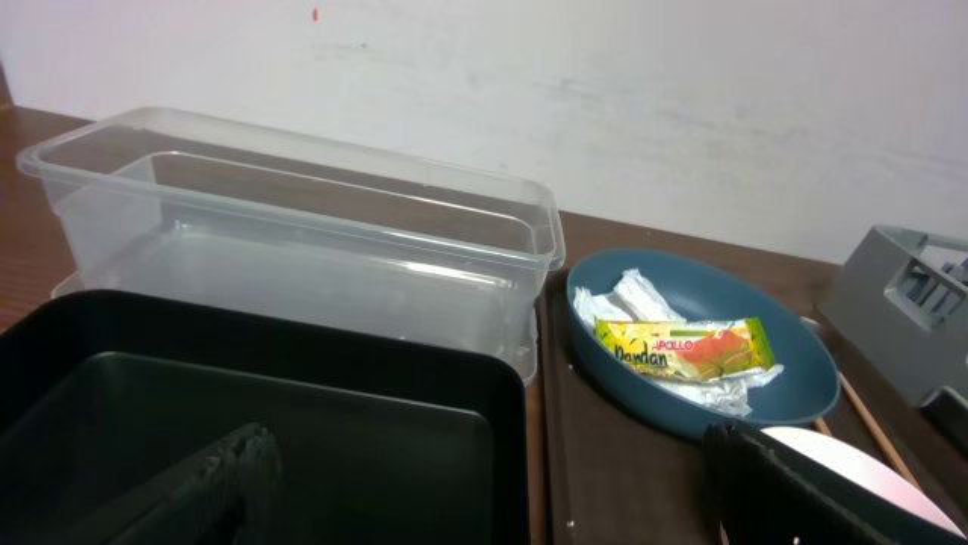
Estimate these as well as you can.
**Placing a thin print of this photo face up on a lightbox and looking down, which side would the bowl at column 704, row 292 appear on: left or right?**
Right

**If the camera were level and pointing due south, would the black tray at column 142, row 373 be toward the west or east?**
East

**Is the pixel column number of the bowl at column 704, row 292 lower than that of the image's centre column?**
No

